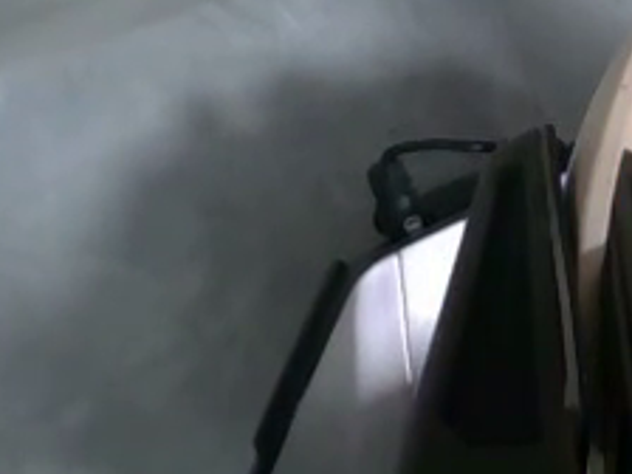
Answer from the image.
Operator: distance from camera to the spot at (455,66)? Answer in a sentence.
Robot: Looking through the camera, the spot at (455,66) is about 777mm away.
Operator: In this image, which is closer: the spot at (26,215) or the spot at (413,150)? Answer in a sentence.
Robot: In the depth comparison of the spot at (26,215) and the spot at (413,150), the closer one is the spot at (413,150).
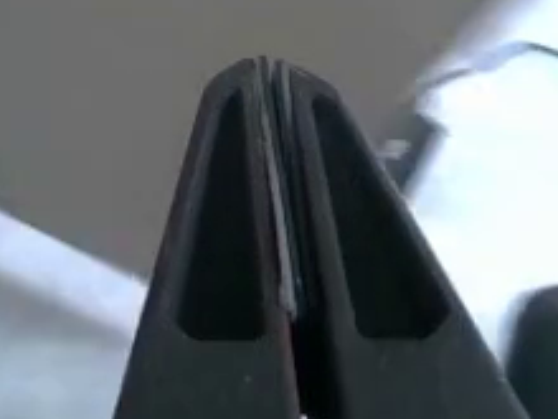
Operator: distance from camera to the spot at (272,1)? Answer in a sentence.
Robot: Looking through the camera, the spot at (272,1) is about 495mm away.
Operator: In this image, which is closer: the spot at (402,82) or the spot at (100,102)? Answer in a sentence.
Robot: In the depth comparison of the spot at (402,82) and the spot at (100,102), the closer one is the spot at (402,82).
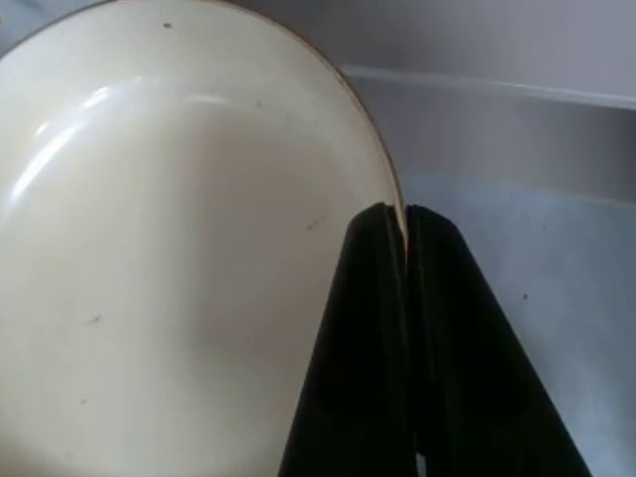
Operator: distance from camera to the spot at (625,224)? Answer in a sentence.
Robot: Looking through the camera, the spot at (625,224) is about 723mm away.
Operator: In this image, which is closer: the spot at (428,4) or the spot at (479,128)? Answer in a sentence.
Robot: In the depth comparison of the spot at (428,4) and the spot at (479,128), the closer one is the spot at (428,4).
